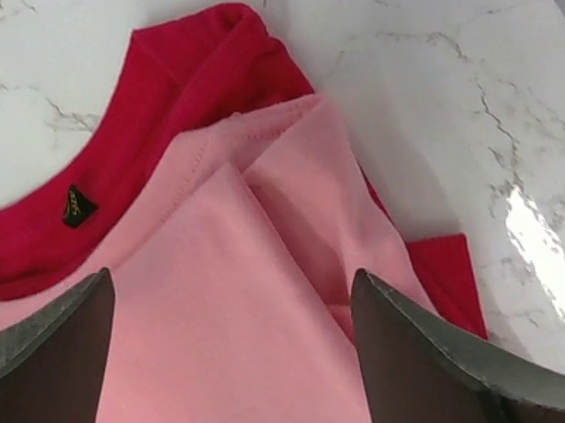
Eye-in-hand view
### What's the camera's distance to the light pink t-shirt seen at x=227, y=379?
Roughly 19.8 cm.

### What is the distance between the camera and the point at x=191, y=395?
The depth is 20.3 cm.

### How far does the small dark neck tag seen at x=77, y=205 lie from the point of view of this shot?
I'd say 23.3 cm.

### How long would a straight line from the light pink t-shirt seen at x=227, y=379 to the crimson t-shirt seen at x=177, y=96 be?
Around 10.6 cm, point to point.

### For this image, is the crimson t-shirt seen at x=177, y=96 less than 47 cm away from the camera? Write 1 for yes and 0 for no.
1

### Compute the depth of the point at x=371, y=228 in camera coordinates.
Roughly 17.5 cm.

